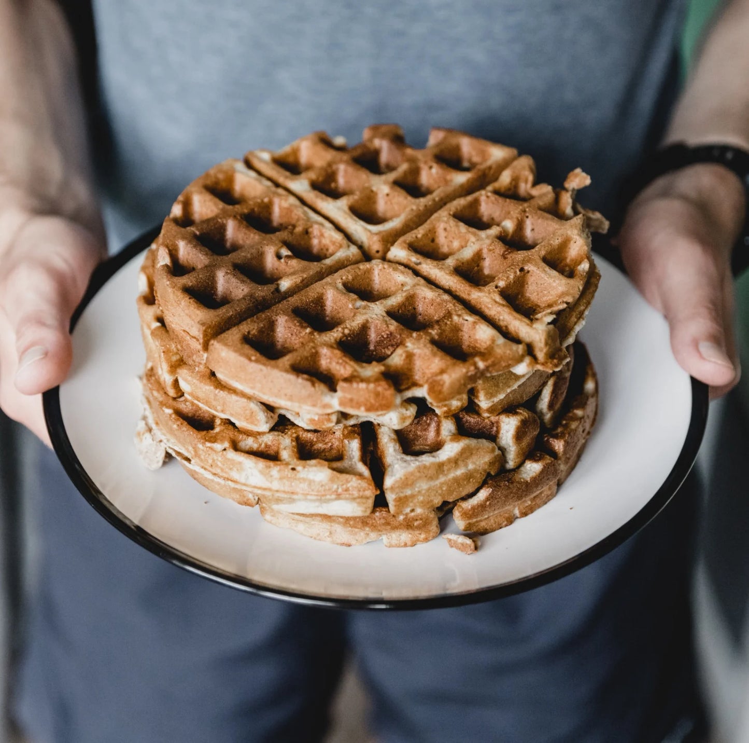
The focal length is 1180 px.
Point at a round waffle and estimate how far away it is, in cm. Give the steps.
Position in the image: (373, 335)
Edge pixels: (144, 343), (579, 328)
Size in pixels = √((579 - 144)² + (343 - 328)²) = 435 px
Actual size ≈ 16.9 cm
Depth = focal length · actual size / size in pixels = 1180 · 16.9 / 435 = 45.8 cm
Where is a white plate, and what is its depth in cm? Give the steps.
Position in the image: (377, 571)
Edge pixels: (67, 468), (687, 472)
Size in pixels = √((687 - 67)² + (472 - 468)²) = 620 px
Actual size ≈ 23.9 cm
Depth = focal length · actual size / size in pixels = 1180 · 23.9 / 620 = 45.5 cm
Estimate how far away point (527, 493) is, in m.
0.453
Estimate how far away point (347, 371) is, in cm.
42.6
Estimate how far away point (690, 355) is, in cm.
49.0
